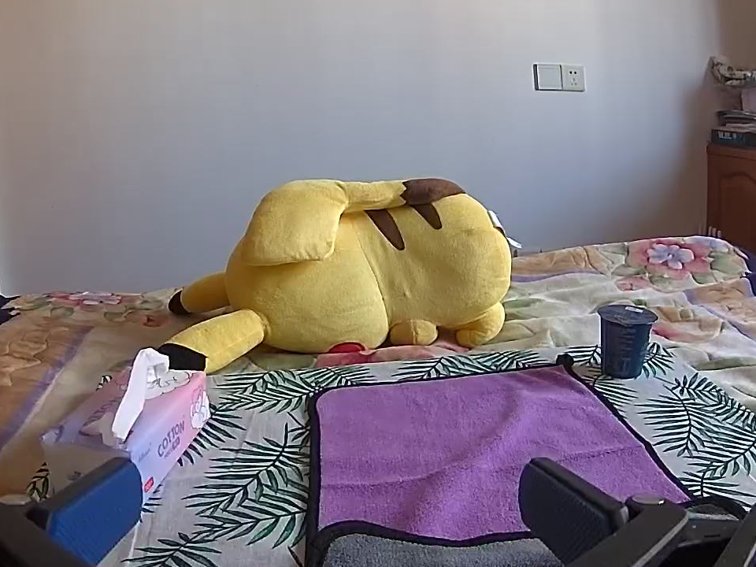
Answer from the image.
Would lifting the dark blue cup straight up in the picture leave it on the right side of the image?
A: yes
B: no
A
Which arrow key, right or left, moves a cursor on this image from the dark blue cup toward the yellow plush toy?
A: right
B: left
B
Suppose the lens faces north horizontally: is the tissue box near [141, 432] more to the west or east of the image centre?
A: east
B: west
B
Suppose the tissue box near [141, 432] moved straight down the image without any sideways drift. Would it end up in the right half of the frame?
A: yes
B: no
B
